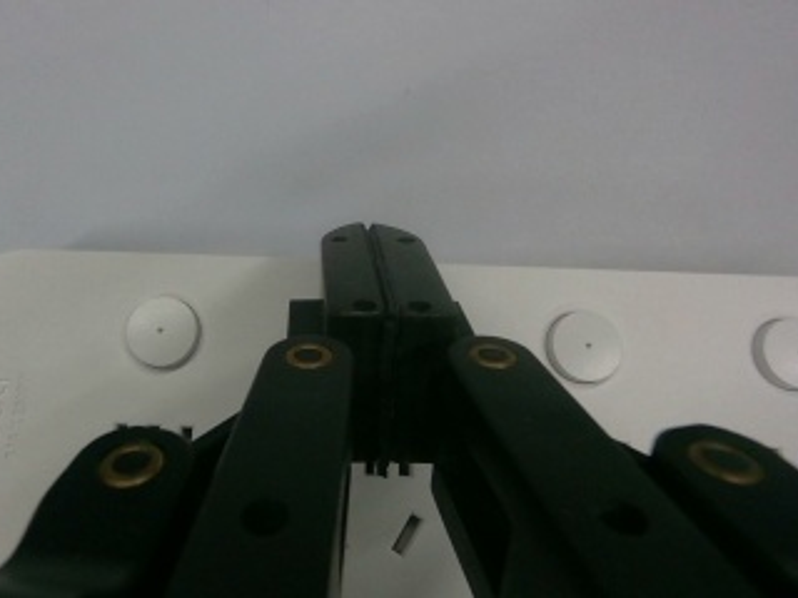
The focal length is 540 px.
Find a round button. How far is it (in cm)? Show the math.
Location: (163, 322)
Edges: (125, 332), (198, 332)
Apparent size = 198 - 125 = 73 px
Actual size ≈ 1.4 cm
Depth = focal length * actual size / apparent size = 540 * 1.4 / 73 = 10.4 cm
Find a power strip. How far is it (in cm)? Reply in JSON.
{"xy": [677, 350], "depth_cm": 11.0}
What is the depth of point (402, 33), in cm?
16.2
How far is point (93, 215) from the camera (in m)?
0.15
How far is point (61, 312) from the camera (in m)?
0.11
